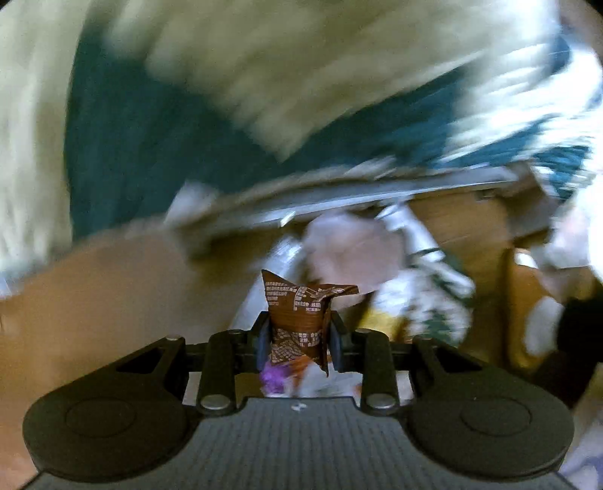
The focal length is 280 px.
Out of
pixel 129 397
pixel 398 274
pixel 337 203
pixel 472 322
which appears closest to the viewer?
pixel 129 397

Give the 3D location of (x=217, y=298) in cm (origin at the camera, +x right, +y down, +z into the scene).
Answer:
(-10.8, 6.4, 36.1)

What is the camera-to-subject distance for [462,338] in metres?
0.42

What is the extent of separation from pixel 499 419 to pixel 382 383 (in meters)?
0.03

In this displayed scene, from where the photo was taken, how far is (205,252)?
1.228ft

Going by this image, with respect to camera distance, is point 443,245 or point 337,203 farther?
point 443,245

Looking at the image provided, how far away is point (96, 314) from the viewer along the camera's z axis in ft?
1.05

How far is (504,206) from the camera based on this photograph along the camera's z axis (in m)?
0.54

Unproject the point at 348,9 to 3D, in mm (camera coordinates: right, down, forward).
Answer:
(19, -89, 75)

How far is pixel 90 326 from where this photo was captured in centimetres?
31.3

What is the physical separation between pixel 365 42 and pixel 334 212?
279mm

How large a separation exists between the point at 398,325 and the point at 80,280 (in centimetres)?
46.4

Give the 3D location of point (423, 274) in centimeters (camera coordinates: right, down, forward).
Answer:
(18.8, 3.6, 39.5)

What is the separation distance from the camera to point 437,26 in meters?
0.08

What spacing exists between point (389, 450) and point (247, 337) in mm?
73

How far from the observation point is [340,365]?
10.1 cm

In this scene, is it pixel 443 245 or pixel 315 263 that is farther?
pixel 443 245

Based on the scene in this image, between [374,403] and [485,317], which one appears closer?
[374,403]

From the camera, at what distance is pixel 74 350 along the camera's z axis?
0.30 meters

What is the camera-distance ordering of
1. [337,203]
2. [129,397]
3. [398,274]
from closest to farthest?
[129,397], [337,203], [398,274]

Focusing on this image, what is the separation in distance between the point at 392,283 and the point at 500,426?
1.117ft

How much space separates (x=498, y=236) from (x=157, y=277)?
654 mm

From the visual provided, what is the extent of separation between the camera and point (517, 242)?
20.40 inches
